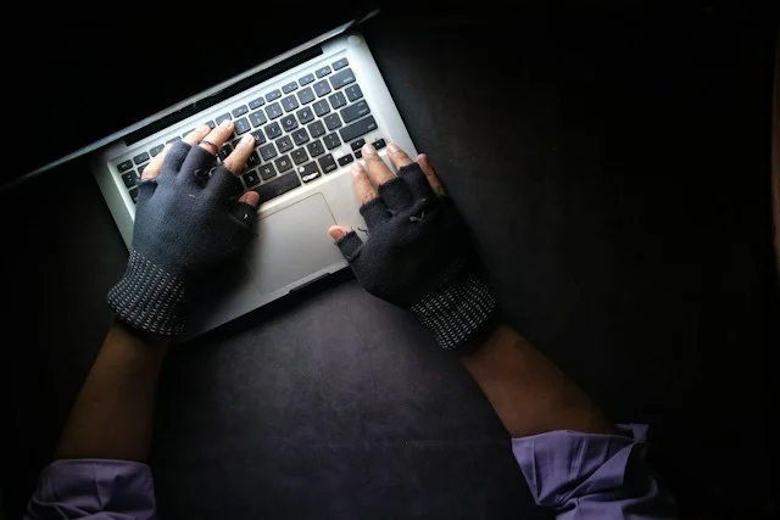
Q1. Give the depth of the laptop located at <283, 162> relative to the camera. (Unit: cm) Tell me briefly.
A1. It's roughly 88.8 cm from the lens.

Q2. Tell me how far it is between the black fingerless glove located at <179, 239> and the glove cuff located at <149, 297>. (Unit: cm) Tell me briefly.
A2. About 6.8 cm, straight-line.

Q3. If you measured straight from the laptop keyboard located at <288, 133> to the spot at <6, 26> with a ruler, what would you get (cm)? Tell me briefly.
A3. roughly 28.8 cm

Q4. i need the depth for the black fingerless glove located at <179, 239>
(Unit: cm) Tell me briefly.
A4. Roughly 87.9 cm from the viewpoint.

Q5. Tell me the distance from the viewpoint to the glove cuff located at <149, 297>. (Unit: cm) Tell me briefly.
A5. The depth is 88.4 cm.

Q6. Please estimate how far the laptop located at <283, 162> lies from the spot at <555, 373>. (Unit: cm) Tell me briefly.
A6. Estimated: 36.2 cm.

